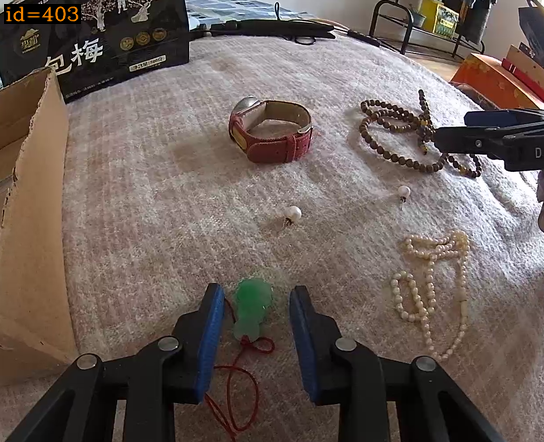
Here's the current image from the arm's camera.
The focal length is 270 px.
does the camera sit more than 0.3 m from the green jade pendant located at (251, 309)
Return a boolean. false
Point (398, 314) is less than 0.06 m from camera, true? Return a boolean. false
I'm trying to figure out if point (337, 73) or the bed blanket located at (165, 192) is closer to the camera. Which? The bed blanket located at (165, 192) is the nearer one.
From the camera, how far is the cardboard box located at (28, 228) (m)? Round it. About 0.08 m from the camera.
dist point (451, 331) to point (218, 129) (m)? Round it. 0.21 m
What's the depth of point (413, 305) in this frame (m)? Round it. The depth is 0.13 m.
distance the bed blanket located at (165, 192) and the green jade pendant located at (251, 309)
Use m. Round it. Straight line: 0.09 m.
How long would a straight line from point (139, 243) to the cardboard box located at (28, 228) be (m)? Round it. 0.06 m or so.
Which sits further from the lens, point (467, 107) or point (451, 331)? I think point (467, 107).
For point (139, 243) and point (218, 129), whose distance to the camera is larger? That's point (218, 129).
